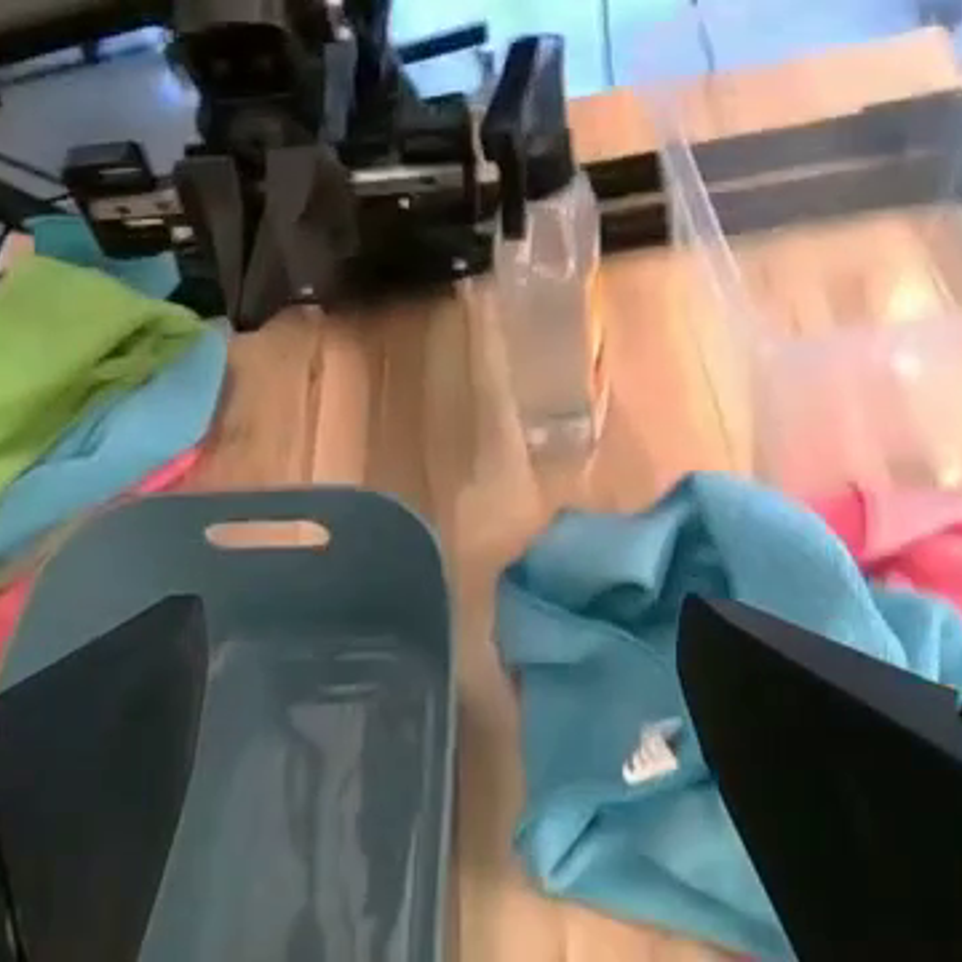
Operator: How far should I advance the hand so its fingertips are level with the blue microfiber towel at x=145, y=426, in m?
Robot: around 0.406 m
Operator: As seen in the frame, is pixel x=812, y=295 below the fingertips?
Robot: no
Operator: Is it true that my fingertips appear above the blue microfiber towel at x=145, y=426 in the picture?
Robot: no
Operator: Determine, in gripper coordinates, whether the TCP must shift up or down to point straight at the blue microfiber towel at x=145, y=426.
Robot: down
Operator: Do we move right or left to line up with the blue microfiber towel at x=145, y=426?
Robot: left
